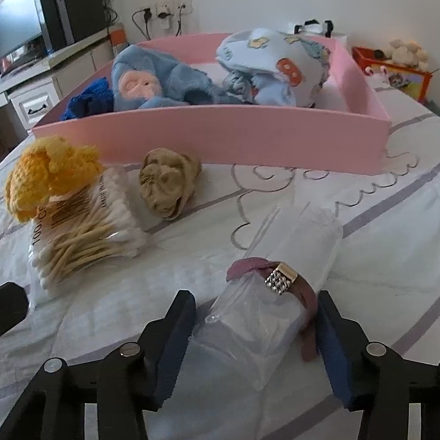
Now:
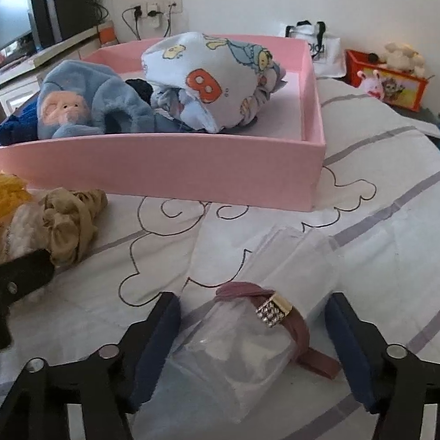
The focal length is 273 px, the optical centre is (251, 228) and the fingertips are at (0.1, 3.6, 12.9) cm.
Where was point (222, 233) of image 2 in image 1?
[314, 189]
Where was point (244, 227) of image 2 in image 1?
[330, 185]
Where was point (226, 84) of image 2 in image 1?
[304, 72]
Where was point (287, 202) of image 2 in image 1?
[358, 167]
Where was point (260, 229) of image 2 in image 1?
[343, 187]
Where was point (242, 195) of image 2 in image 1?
[322, 161]
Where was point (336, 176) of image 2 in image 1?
[387, 150]
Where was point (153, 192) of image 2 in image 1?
[242, 161]
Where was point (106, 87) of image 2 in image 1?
[180, 70]
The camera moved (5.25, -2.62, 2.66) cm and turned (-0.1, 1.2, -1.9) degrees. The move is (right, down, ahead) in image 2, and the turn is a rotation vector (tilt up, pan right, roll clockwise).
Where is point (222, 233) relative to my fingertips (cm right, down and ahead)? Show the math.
Match in image 1: (314, 189)
Lens distortion: small
With the camera's turn undone = (314, 189) rotated by (0.1, -1.2, 1.9) degrees = (309, 191)
Parallax in x = 309 - 222 = 87 px
Pixels from centre = 309 - 251 = 58 px
Depth = (focal length * move right - pixels from centre * move ahead) / parallax = (273 * 5.25 - 58 * 2.66) / 87 = (1433.25 - 154.28) / 87 = 1278.97 / 87 = 14.7 cm
Right of the camera = (x - centre x) * depth / focal length = (222 - 251) * 14.7 / 273 = -1.6 cm
Down from the camera = (y - centre y) * depth / focal length = (233 - 228) * 14.7 / 273 = 0.3 cm
Offset = (right, down, depth) - fingertips = (-1.6, 0.3, 14.7) - (0.1, 3.6, 12.9) = (-1.7, -3.3, 1.8) cm
Between the fingers? no
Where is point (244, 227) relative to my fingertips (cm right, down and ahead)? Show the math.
Match in image 1: (330, 185)
Lens distortion: small
With the camera's turn undone = (330, 185) rotated by (0.1, -1.2, 1.9) degrees = (325, 187)
Parallax in x = 325 - 244 = 81 px
Pixels from centre = 325 - 251 = 74 px
Depth = (focal length * move right - pixels from centre * move ahead) / parallax = (273 * 5.25 - 74 * 2.66) / 81 = (1433.25 - 196.84) / 81 = 1236.41 / 81 = 15.3 cm
Right of the camera = (x - centre x) * depth / focal length = (244 - 251) * 15.3 / 273 = -0.4 cm
Down from the camera = (y - centre y) * depth / focal length = (227 - 228) * 15.3 / 273 = -0.1 cm
Offset = (right, down, depth) - fingertips = (-0.4, -0.1, 15.3) - (0.1, 3.6, 12.9) = (-0.5, -3.7, 2.4) cm
Between the fingers? no
